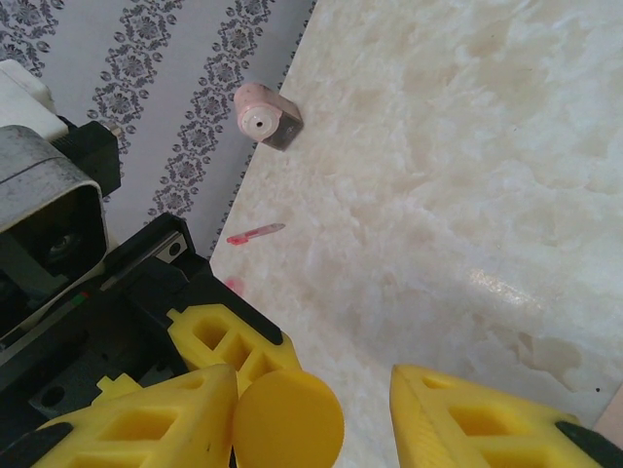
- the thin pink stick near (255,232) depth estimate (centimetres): 56.9
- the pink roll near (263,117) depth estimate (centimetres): 51.0
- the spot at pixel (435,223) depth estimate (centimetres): 34.4
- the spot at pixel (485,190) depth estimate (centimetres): 31.6
